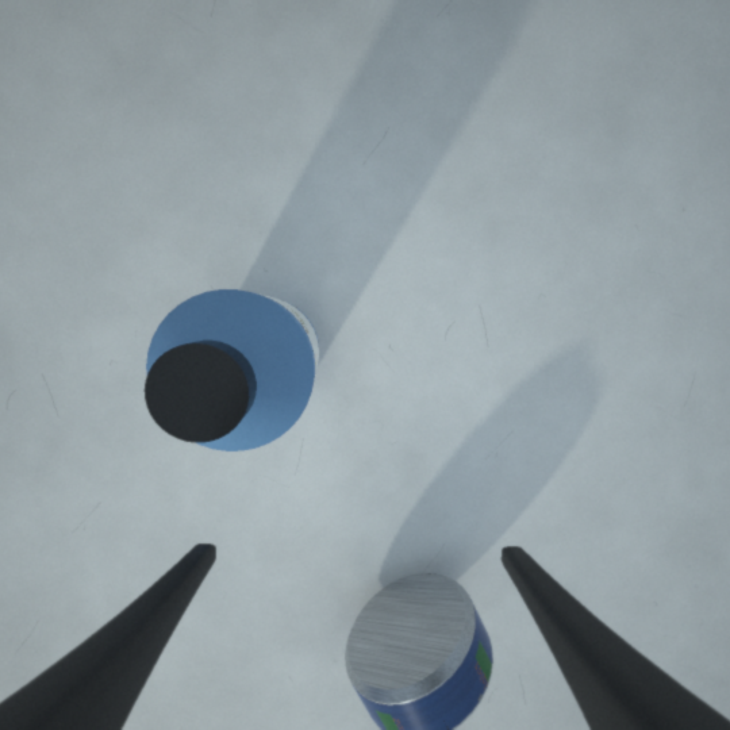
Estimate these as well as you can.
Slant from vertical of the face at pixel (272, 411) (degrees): 35
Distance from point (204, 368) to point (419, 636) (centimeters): 20.7
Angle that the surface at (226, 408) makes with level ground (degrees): 0
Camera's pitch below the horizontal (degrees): 81
